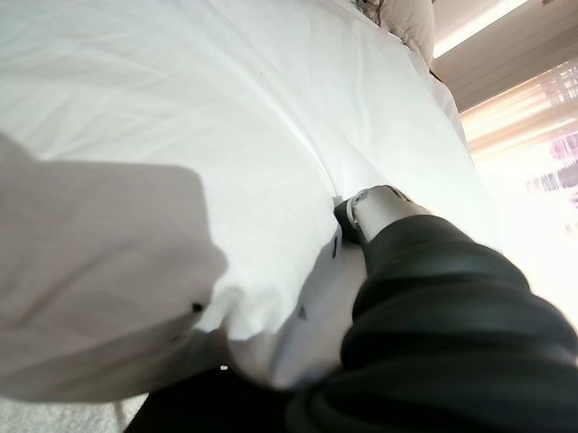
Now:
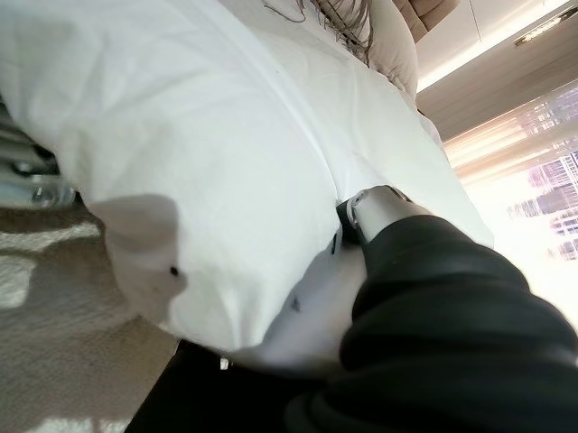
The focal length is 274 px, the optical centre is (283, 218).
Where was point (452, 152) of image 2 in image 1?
[471, 123]
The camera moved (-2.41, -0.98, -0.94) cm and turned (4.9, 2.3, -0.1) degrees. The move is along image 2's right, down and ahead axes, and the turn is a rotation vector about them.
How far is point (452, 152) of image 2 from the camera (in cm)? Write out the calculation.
Match in image 1: (471, 123)
Lens distortion: small
Corrected for the turn = (471, 123) rotated by (-4.9, -2.3, 0.1) degrees = (451, 151)
Shift in x = 451 − 452 = -1 px, too small to triangulate
Depth ≈ 255.7 cm
